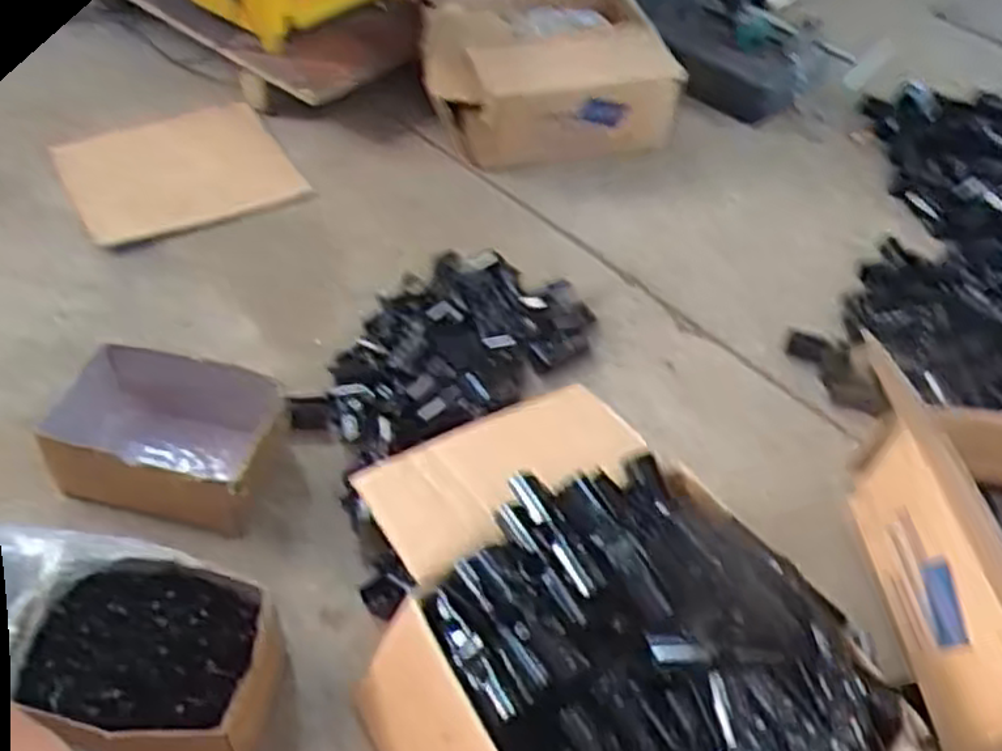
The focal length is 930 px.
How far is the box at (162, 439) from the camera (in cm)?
96.6
